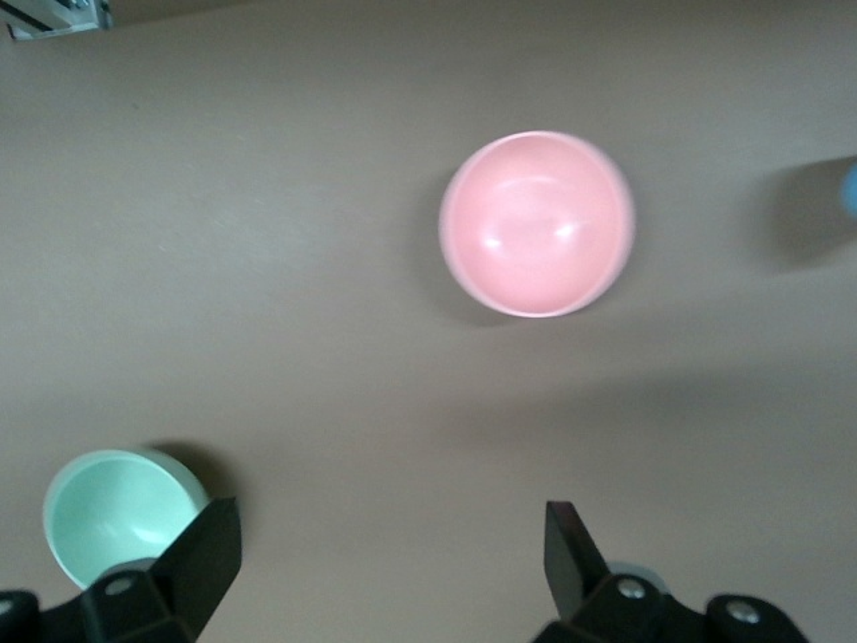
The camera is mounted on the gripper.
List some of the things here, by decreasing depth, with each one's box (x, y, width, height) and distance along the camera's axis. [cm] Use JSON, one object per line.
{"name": "mint green bowl", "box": [43, 450, 166, 138], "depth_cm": 46.0}
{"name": "pink bowl", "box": [439, 131, 196, 186], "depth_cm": 42.0}

